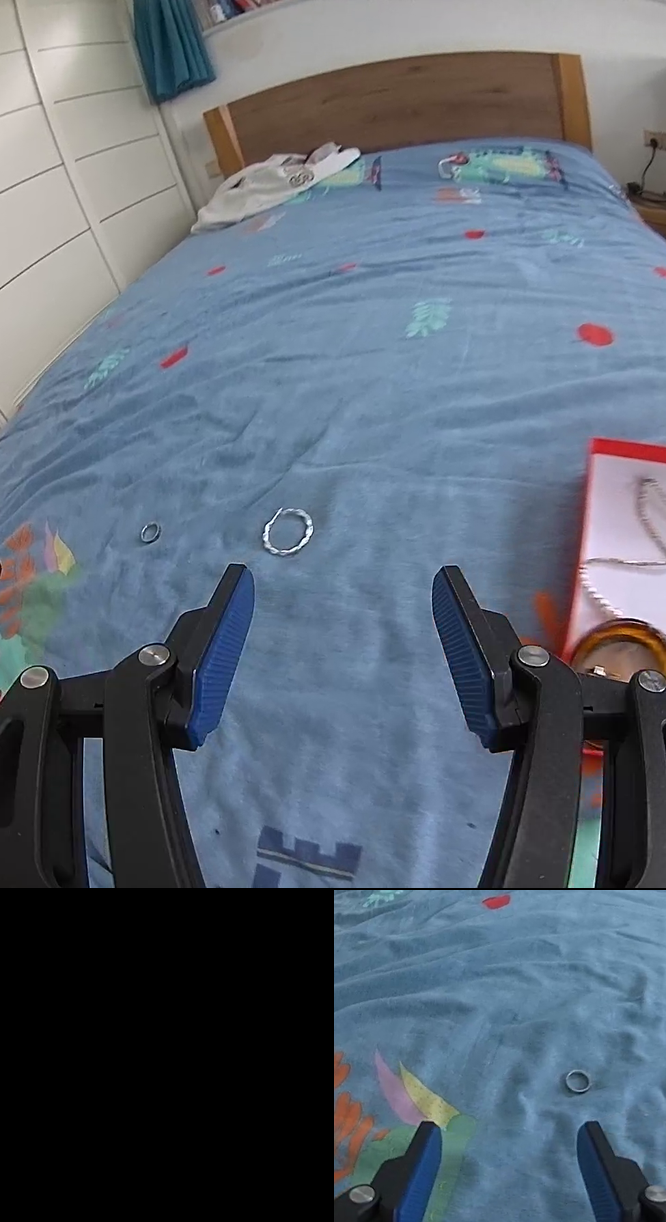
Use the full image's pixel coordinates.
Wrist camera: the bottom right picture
Operator: Roughly how much farther back than the bed at column 570, row 955 is the spot at pixel column 344, row 905? I need it in cm. Format: JSON
Robot: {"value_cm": 9.4}
Operator: Is the spot at pixel column 409, row 950 more distant from the camera than 88 cm? Format: JSON
Robot: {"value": false}
Operator: Which is the more distant of the spot at pixel column 589, row 1004 and the spot at pixel column 626, row 1202? Format: JSON
Robot: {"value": "spot at pixel column 589, row 1004"}
Operator: does the spot at pixel column 580, row 1082 exceed 50 cm in distance from the camera
Format: JSON
Robot: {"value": false}
